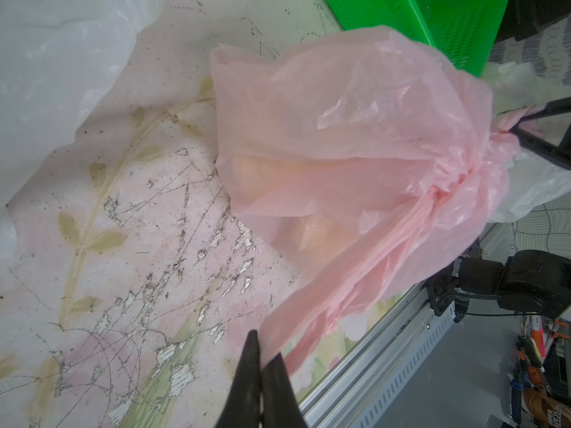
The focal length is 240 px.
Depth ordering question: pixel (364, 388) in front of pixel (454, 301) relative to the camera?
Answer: Yes
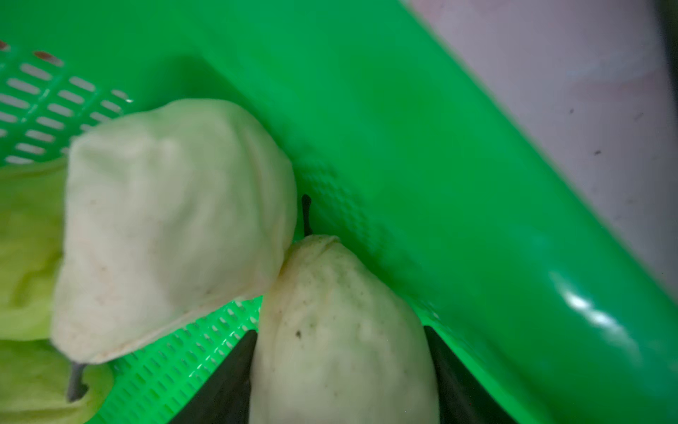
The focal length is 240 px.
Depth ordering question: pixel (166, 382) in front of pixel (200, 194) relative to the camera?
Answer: No
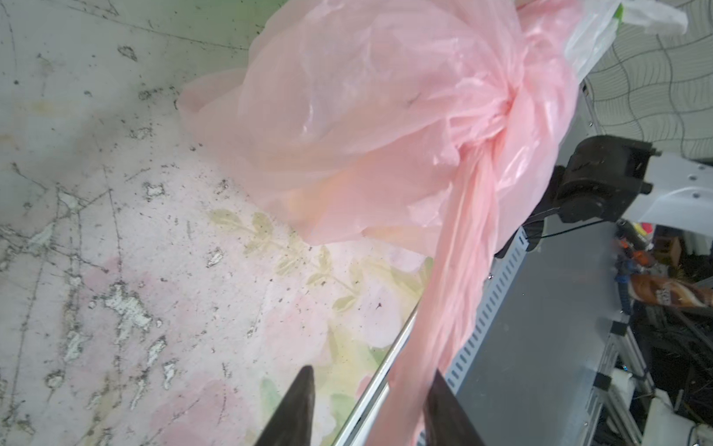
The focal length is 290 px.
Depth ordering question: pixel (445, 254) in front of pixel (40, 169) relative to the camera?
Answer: Yes
